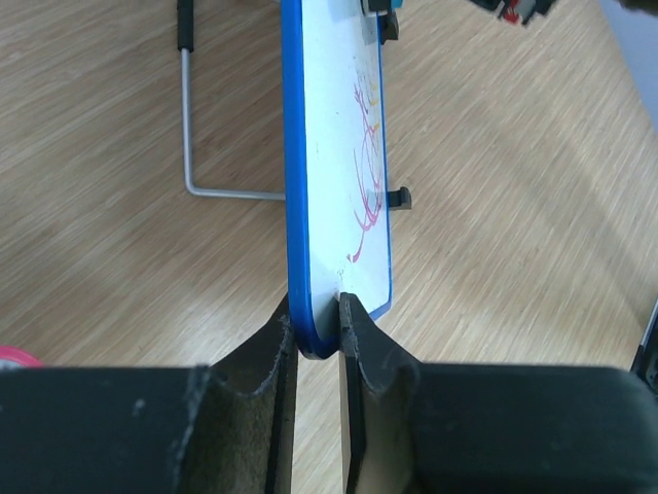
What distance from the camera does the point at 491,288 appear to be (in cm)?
40.2

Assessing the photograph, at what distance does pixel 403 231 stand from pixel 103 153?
0.230 meters

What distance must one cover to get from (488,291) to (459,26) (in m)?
0.271

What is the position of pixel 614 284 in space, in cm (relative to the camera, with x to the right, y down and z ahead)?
(37.7, 4.7, 52.9)

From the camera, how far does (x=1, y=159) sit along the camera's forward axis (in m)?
0.210

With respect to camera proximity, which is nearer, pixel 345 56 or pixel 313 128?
pixel 313 128

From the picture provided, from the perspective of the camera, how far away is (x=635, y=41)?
60.1cm

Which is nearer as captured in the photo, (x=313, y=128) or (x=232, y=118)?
(x=313, y=128)

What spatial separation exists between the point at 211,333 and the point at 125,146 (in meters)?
0.126

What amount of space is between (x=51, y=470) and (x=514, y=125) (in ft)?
1.627

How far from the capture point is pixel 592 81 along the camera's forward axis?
0.544 metres

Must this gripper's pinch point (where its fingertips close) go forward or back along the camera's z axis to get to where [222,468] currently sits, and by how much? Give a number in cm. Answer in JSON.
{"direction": "back", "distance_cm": 10.9}

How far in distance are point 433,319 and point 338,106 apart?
24.9 cm

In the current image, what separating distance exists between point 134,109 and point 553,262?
0.446m

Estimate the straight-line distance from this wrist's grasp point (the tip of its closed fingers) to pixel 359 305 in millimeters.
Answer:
26

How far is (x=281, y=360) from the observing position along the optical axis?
0.085m

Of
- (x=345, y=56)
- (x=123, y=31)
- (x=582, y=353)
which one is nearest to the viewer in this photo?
(x=345, y=56)

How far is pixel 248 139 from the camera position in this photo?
0.926ft

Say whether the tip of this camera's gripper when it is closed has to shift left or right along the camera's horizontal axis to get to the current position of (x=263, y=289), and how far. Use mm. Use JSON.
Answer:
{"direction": "left", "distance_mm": 42}

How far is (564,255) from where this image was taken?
47.3 cm

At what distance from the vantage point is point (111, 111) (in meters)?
0.239

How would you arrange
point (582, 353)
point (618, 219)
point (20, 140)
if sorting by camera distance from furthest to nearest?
point (618, 219) → point (582, 353) → point (20, 140)

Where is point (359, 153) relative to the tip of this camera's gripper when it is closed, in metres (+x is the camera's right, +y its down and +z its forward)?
(0.017, -0.063, 0.041)

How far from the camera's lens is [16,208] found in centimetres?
21.2

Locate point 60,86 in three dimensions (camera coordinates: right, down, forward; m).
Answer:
(-0.153, -0.092, 0.227)

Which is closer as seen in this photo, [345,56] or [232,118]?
[345,56]

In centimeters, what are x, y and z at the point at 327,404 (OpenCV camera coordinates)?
(-0.2, 11.5, 29.7)
